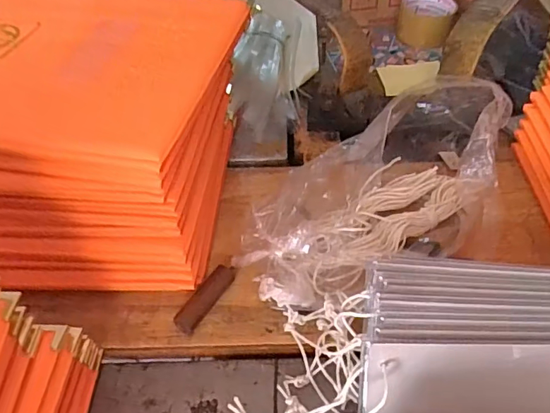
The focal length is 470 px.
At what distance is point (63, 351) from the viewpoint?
330mm

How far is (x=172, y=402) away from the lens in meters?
0.388

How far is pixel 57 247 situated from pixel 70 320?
0.074 m

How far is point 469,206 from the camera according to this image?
0.448m

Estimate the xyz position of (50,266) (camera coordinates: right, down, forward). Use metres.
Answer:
(-0.184, 0.049, 0.396)

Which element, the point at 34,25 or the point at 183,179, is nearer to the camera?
the point at 183,179

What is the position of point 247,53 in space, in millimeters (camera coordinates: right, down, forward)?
(-38, -215, 668)

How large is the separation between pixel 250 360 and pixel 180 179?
16.7cm

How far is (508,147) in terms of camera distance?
0.557m

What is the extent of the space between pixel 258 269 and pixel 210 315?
6.1 centimetres

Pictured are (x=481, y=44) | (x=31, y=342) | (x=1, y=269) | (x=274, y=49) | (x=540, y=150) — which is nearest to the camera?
(x=31, y=342)

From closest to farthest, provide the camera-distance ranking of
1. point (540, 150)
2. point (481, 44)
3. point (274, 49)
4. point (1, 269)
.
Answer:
point (1, 269) < point (540, 150) < point (481, 44) < point (274, 49)

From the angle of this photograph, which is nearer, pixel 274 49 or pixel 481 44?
pixel 481 44

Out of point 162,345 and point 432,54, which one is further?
point 432,54

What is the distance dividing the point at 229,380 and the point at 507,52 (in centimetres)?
61.7

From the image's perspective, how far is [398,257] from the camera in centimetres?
43.4

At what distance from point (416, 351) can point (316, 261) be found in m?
0.130

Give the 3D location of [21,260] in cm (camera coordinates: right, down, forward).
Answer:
(-19.9, 4.2, 38.0)

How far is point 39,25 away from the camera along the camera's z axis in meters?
0.441

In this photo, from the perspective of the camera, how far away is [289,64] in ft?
2.225

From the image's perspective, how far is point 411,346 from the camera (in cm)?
31.2

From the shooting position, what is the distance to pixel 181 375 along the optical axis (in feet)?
1.321

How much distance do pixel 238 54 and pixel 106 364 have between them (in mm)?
441
